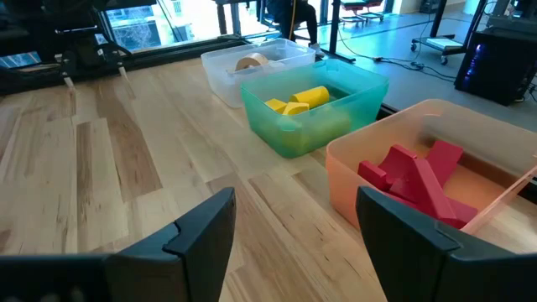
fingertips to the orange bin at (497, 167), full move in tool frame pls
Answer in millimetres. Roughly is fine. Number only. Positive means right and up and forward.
(+233, -63, +175)
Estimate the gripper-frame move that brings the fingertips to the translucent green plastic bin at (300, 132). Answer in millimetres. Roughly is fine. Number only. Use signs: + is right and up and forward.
(+21, -37, +218)
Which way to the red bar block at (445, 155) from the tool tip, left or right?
right
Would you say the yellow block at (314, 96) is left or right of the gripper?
right
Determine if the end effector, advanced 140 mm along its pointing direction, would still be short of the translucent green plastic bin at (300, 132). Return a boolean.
true
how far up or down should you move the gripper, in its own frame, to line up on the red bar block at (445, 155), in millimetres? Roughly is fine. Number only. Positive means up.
-57
